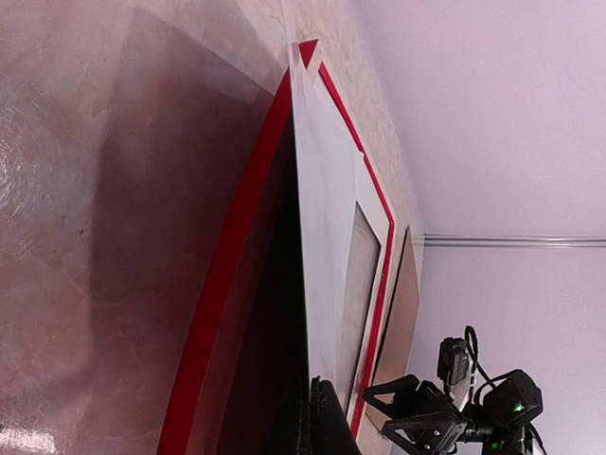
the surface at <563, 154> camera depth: 56 centimetres
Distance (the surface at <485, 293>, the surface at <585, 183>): 44 centimetres
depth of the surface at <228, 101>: 20 centimetres
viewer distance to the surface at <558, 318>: 75 centimetres
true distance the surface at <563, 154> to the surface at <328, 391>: 76 centimetres
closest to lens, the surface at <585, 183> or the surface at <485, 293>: The surface at <585, 183>
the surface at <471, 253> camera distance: 97 centimetres
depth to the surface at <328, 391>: 8 centimetres
